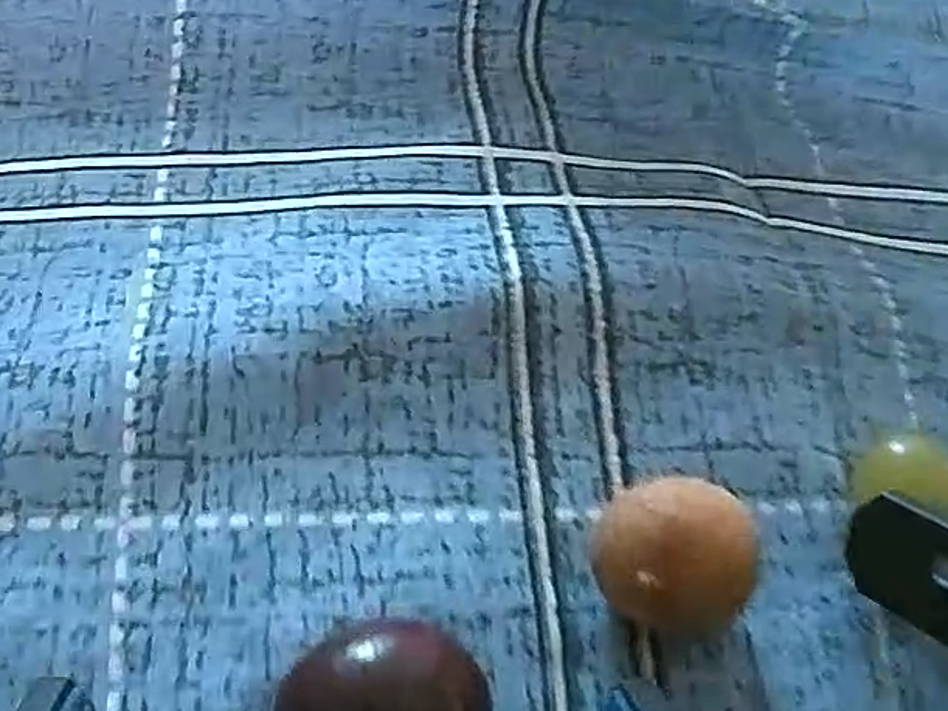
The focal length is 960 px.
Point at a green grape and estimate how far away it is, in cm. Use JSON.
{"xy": [905, 463], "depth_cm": 14.7}
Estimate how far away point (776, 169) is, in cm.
20.0
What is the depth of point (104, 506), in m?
0.151
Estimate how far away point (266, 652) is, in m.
0.140
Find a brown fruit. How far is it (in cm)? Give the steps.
Pixel: (672, 547)
Endpoints: (673, 477), (673, 634)
Apparent size = 634 − 477 = 157 px
Actual size ≈ 2.4 cm
Distance from the camera = focal length × actual size / apparent size = 960 × 2.4 / 157 = 14.7 cm
